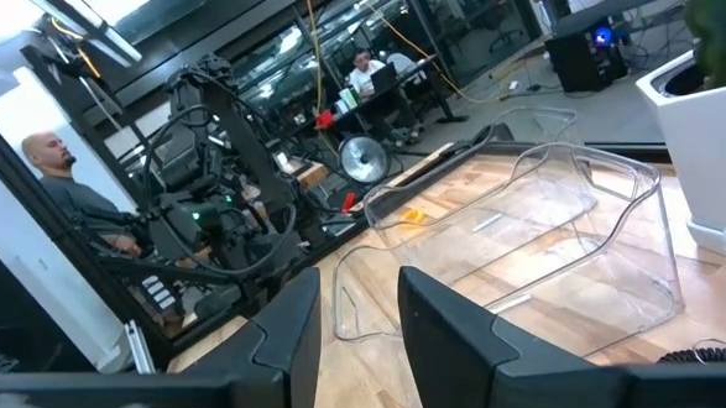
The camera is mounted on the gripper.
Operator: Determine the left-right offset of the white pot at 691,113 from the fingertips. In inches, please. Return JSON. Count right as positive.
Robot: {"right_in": 8.7}
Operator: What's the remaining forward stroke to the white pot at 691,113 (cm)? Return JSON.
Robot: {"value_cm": 16.6}
